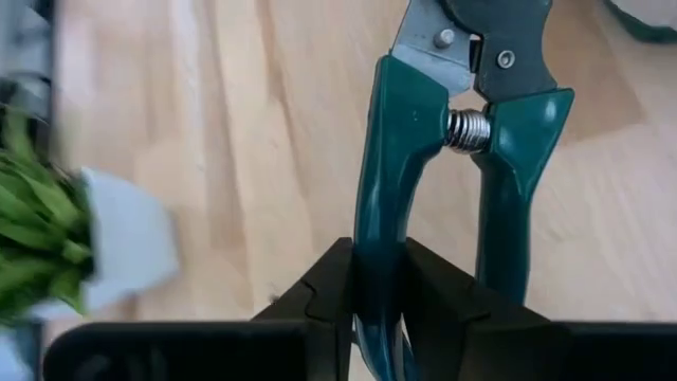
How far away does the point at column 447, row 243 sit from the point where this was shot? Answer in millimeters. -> 192 mm
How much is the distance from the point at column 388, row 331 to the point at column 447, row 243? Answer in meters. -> 0.109 m
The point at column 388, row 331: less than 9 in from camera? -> yes
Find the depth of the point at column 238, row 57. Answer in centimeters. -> 26.8 cm
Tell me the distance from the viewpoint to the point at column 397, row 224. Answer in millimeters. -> 89 mm
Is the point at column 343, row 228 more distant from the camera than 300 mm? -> no
